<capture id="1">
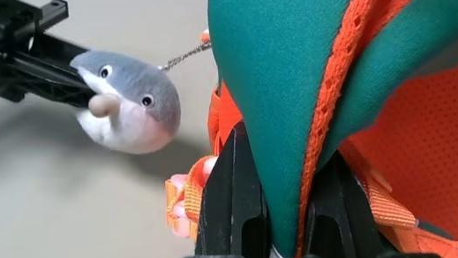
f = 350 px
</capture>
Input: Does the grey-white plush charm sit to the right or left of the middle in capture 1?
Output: left
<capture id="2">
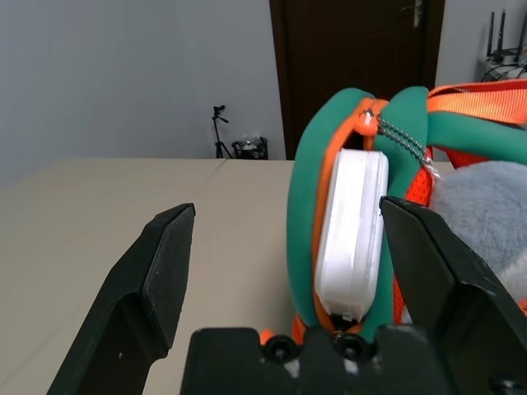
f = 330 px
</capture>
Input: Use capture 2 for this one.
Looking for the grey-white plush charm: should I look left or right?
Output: right
